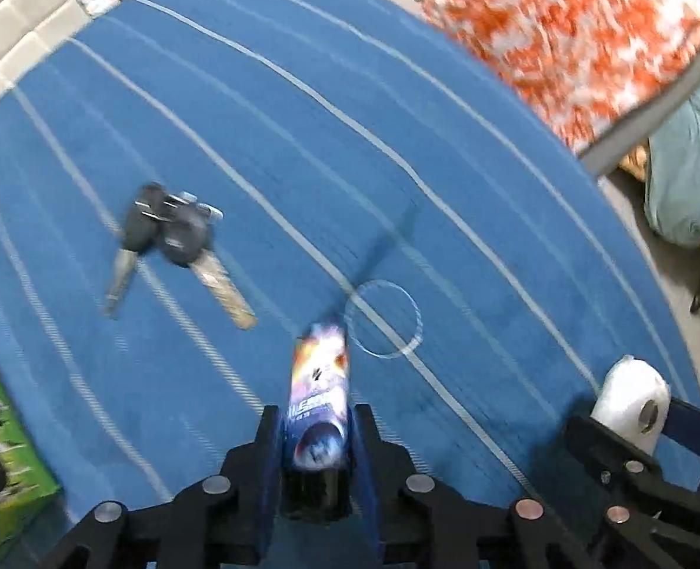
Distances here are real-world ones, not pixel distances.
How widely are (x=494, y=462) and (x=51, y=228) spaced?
0.267m

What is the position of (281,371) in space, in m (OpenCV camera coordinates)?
(-0.029, 0.037, 0.148)

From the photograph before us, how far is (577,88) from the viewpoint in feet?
1.312

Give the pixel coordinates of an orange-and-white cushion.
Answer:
[563,22]

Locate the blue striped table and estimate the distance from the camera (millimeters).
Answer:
[429, 126], 184 millimeters

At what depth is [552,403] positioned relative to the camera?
15.5 cm

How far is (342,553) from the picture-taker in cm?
13.0

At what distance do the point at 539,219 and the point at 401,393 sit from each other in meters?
0.120

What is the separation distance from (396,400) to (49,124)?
11.10 inches

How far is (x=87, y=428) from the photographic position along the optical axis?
0.431ft

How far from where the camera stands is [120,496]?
0.125m

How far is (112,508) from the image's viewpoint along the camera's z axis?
0.174 ft

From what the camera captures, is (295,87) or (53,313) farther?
(295,87)

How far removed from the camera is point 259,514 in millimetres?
63

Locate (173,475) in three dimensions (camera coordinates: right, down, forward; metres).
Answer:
(-0.079, 0.086, 0.132)

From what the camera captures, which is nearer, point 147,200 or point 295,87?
point 147,200

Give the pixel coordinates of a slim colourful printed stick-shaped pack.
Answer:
[320, 392]

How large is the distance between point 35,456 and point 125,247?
0.427ft

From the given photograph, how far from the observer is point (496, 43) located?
0.452 meters
